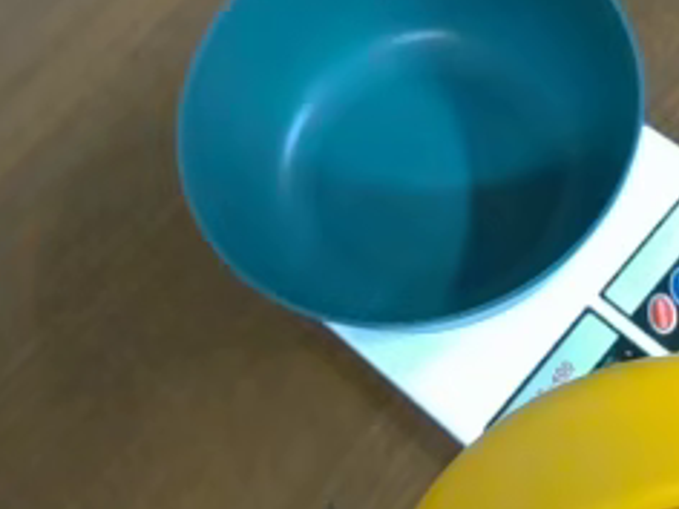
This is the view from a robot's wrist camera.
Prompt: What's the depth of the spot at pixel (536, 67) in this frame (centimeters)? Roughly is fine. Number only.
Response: 38

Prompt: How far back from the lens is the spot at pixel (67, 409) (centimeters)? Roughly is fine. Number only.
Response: 43

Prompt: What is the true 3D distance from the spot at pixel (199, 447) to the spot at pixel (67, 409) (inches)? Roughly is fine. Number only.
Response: 3

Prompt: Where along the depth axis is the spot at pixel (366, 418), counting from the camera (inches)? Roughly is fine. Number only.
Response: 16

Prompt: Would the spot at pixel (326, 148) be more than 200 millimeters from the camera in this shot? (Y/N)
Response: Y

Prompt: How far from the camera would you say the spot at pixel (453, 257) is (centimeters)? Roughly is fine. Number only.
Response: 38

